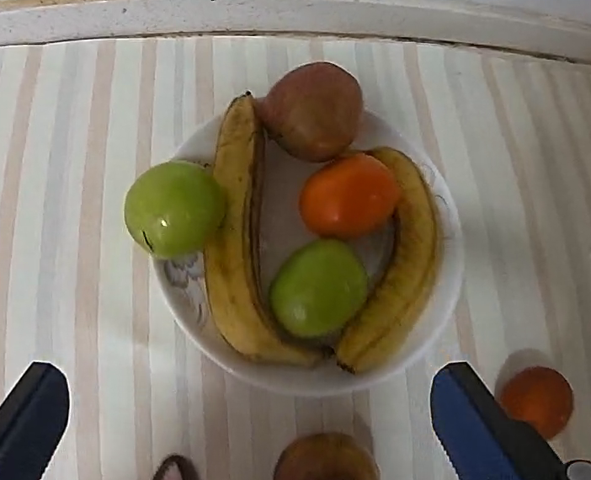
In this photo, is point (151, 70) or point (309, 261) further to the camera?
point (151, 70)

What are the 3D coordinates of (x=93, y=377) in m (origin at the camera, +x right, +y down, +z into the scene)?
(-0.128, 0.090, 0.306)

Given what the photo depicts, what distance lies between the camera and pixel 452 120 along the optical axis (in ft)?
1.382

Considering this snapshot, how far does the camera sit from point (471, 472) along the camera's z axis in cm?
9.4

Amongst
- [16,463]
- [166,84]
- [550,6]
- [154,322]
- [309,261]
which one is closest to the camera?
[16,463]

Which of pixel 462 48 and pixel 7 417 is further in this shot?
pixel 462 48

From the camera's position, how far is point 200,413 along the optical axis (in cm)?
31.1

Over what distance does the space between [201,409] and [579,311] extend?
0.309m

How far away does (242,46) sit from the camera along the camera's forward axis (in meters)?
0.408

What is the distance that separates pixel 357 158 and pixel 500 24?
249 mm

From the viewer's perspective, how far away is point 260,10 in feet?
1.286

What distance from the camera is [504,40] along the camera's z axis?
454 millimetres

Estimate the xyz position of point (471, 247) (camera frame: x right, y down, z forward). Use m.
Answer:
(0.136, 0.006, 0.384)

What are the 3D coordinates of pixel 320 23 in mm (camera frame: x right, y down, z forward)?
(24, -184, 414)

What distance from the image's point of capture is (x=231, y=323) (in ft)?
0.962

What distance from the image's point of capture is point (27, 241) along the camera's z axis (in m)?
0.326

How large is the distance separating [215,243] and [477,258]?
203mm

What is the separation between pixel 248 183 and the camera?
0.319m

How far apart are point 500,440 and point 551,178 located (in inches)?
15.66

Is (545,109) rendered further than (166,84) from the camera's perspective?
Yes

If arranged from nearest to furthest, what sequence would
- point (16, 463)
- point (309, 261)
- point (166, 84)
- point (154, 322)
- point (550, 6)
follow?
point (16, 463) → point (309, 261) → point (154, 322) → point (166, 84) → point (550, 6)

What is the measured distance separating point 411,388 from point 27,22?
0.407 meters

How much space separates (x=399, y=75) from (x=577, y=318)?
10.07 inches
